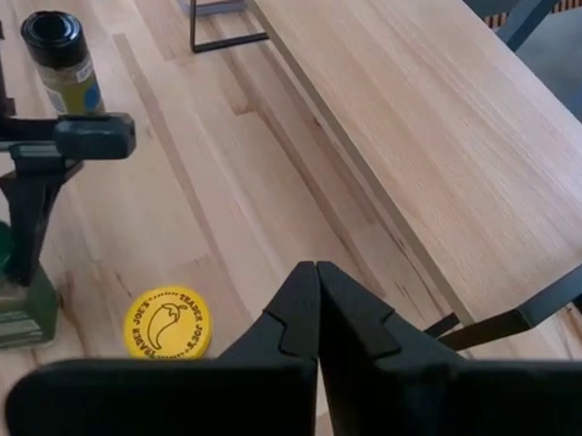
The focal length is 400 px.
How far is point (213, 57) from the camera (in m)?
0.482
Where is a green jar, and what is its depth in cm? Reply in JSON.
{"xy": [4, 309], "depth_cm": 23.7}
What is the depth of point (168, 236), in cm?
36.2
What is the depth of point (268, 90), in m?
0.473
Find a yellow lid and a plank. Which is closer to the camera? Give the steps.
Yellow lid: at (168, 316), depth ≈ 22.3 cm
Plank: at (509, 197), depth ≈ 26.0 cm
Depths: 22.3 < 26.0
Answer: yellow lid
